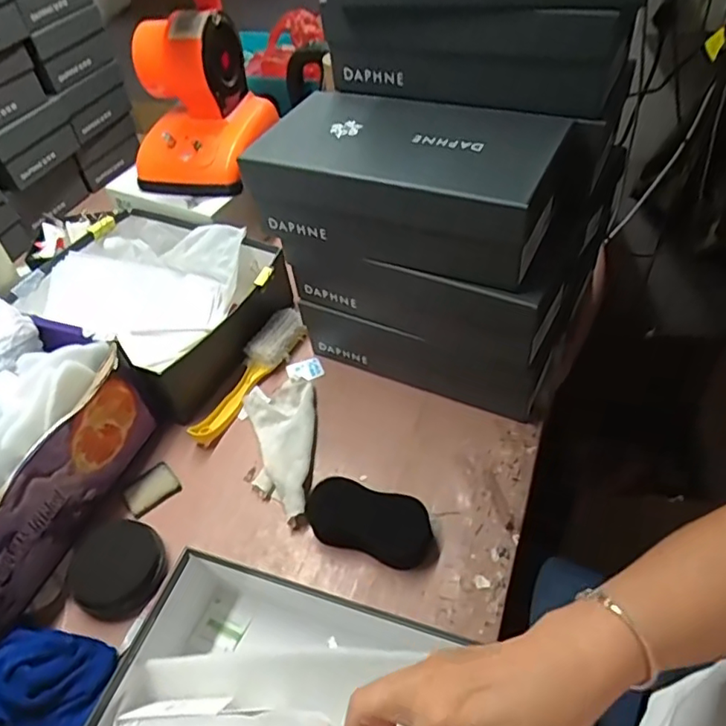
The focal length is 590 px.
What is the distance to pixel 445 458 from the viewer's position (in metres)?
0.68

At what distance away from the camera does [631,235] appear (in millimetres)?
1027

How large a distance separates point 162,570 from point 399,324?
0.36m

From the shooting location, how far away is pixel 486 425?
27.10 inches

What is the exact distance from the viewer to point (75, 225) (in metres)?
0.88

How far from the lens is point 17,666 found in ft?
1.67

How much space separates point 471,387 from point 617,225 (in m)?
0.57

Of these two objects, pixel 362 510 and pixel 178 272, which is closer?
pixel 362 510

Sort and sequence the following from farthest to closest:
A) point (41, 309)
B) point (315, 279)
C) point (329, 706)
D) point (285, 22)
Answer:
point (285, 22)
point (41, 309)
point (315, 279)
point (329, 706)

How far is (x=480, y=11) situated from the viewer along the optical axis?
0.55 m

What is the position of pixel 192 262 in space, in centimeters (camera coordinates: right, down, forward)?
(-24.0, -14.1, 82.4)

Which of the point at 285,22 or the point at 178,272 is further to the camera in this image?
the point at 285,22

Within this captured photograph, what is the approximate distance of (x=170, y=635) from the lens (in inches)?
22.30

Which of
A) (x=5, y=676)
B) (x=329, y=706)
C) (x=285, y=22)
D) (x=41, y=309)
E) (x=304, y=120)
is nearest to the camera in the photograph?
(x=329, y=706)

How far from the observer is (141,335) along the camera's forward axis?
81.4 cm

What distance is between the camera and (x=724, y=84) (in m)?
0.81

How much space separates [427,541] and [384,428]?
163 mm

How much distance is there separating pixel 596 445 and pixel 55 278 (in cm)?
109.2

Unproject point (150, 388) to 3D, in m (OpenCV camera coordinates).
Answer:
(-0.249, 0.030, 0.687)

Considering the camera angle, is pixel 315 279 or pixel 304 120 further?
pixel 315 279

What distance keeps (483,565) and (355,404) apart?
25.1 cm

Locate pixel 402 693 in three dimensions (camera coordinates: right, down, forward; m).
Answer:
(0.021, 0.172, 0.306)

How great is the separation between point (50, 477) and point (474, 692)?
46.0 cm
